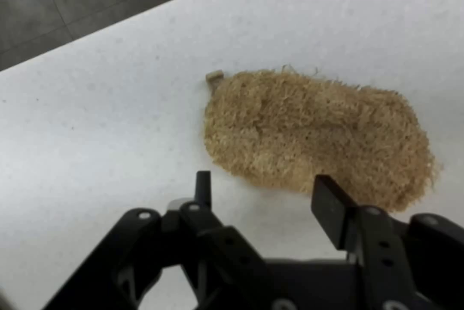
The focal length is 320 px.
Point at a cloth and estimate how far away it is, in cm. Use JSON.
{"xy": [308, 133], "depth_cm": 18.0}
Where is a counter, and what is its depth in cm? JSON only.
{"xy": [102, 116], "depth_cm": 20.8}
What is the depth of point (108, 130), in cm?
21.2
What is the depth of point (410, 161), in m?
0.178
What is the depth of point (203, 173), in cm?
15.8
